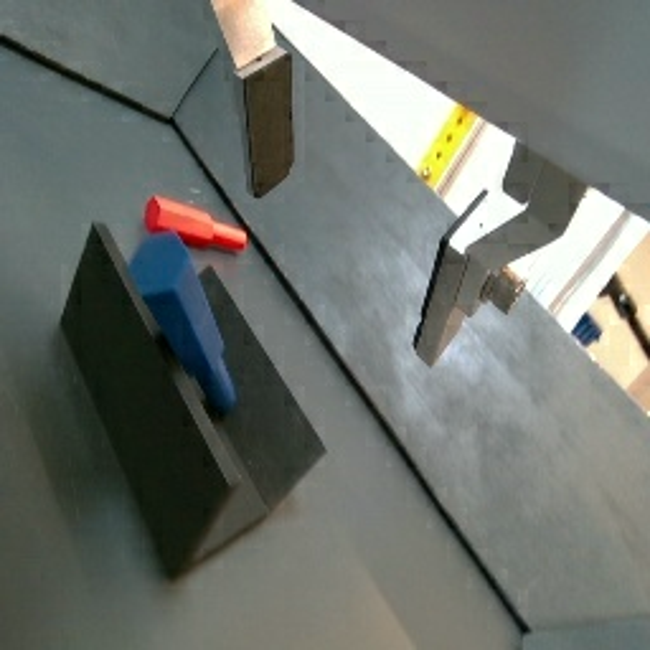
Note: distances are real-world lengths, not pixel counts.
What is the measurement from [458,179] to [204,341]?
1.526 feet

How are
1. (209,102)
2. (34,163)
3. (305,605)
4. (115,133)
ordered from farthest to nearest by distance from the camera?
(209,102), (115,133), (34,163), (305,605)

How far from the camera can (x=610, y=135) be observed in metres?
0.062

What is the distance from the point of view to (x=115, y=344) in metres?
0.180

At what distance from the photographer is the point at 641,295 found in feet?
8.194

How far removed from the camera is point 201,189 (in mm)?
445

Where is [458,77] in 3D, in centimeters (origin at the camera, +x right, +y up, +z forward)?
(2.7, 3.5, 7.4)

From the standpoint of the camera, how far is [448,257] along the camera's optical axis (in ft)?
0.340

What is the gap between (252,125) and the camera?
0.465 ft

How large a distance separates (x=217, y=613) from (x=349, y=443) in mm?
164

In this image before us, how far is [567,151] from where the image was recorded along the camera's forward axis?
6.7 cm

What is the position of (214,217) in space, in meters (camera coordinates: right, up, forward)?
(-0.108, 0.087, 0.417)

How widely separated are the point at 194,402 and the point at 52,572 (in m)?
0.064

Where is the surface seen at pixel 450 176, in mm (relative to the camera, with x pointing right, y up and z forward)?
(179, 152, 531)

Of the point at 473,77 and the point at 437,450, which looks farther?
the point at 437,450

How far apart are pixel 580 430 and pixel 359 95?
0.436m

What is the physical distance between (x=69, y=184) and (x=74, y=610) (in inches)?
9.31

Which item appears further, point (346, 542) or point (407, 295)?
point (407, 295)

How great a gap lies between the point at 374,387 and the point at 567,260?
269mm

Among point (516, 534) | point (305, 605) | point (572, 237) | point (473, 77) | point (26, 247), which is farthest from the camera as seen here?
point (572, 237)

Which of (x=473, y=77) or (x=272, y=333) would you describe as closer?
(x=473, y=77)

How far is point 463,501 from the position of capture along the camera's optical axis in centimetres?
33.7

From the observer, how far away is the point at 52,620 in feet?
0.428
